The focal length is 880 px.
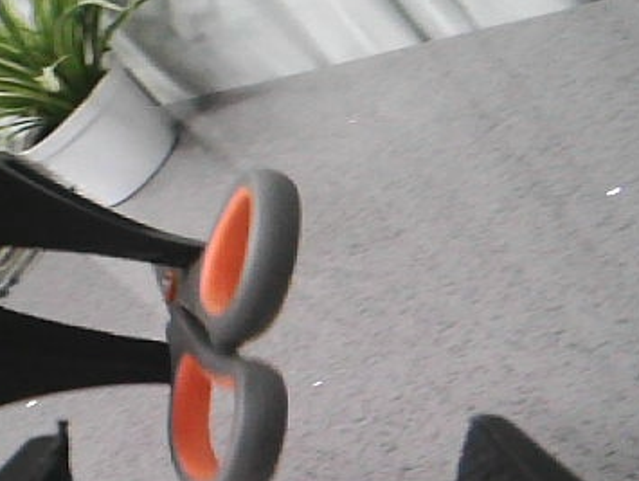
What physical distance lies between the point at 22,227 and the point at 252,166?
0.679 metres

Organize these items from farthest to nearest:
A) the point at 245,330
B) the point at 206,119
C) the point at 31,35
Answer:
the point at 206,119, the point at 31,35, the point at 245,330

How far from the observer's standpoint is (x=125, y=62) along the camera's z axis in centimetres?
123.8

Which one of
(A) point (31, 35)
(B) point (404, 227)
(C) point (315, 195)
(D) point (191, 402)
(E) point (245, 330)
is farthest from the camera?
(A) point (31, 35)

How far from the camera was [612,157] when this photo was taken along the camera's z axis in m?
0.550

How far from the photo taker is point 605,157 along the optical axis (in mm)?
555

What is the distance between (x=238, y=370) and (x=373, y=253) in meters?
0.450

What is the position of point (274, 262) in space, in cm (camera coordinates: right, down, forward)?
(-1.0, 0.5, 20.3)

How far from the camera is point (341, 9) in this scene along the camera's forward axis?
906 mm

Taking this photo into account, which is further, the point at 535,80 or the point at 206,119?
the point at 206,119

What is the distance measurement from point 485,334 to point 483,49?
33.2 cm

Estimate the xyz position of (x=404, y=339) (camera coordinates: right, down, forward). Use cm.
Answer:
(5.3, 6.3, 55.9)

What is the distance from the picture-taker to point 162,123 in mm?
1149

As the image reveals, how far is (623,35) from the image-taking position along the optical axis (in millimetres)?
634

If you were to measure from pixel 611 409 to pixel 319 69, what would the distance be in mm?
654

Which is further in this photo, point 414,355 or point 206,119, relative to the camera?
point 206,119

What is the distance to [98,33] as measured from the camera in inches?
41.46

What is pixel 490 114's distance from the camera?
2.234 ft

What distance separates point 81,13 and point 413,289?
24.56 inches

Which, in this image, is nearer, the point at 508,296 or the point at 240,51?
the point at 508,296

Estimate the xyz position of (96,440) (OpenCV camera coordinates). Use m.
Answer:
(-0.191, 0.171, 0.745)

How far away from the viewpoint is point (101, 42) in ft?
3.455
